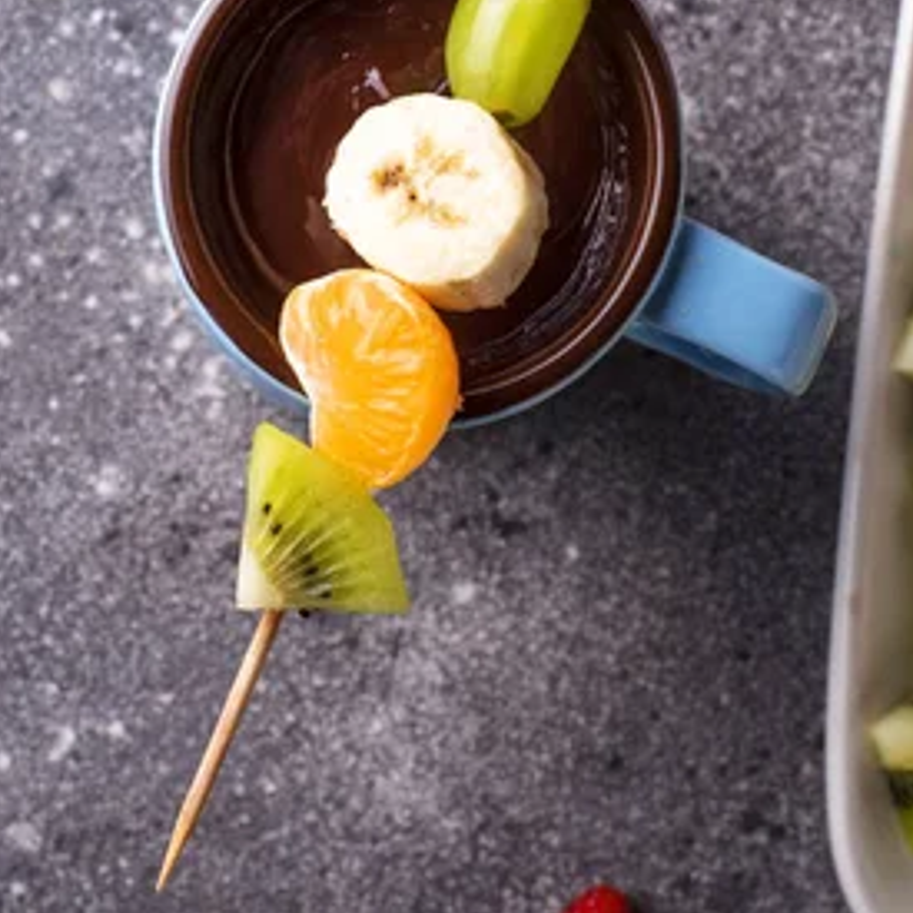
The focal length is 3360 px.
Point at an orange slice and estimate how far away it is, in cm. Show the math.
Position in the image: (370, 370)
Edge pixels: (333, 273), (410, 473)
Span in the image = sqrt((410 - 333)**2 + (473 - 273)**2) = 214 px
Physical span ~ 3.3 cm
Distance from the camera = focal length * physical span / span in the image = 3360 * 3.3 / 214 = 51.8 cm
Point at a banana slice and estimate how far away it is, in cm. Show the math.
Position in the image: (439, 200)
Edge pixels: (353, 127), (522, 273)
Span in the image = sqrt((522 - 353)**2 + (273 - 127)**2) = 223 px
Physical span ~ 3.5 cm
Distance from the camera = focal length * physical span / span in the image = 3360 * 3.5 / 223 = 52.7 cm
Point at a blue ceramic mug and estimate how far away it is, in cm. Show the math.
Position in the image: (585, 151)
Edge pixels: (187, 38), (825, 343)
Span in the image = sqrt((825 - 187)**2 + (343 - 38)**2) = 707 px
Physical span ~ 11.6 cm
Distance from the camera = focal length * physical span / span in the image = 3360 * 11.6 / 707 = 55.1 cm
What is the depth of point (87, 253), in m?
0.635
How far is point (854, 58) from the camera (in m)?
0.632
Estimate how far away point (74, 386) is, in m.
0.634
